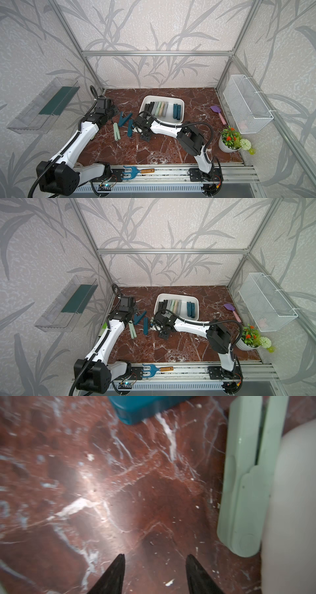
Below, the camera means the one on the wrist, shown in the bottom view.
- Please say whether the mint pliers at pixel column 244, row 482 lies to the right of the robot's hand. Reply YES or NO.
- YES
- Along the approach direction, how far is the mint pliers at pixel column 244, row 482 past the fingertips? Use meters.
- 0.036 meters
